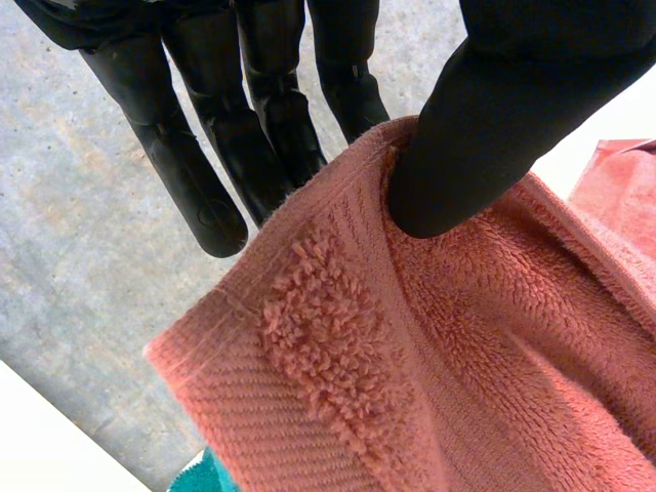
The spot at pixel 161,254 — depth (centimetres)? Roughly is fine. Close to 60 cm.
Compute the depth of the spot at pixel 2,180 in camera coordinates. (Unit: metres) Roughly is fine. I'd say 0.53 m.
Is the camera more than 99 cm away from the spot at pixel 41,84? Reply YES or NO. NO.
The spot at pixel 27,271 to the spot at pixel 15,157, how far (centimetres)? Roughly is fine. I'd say 15 cm.
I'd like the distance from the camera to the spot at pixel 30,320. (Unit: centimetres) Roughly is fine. 55 cm or so.
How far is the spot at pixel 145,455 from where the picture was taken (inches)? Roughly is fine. It's 24 in away.
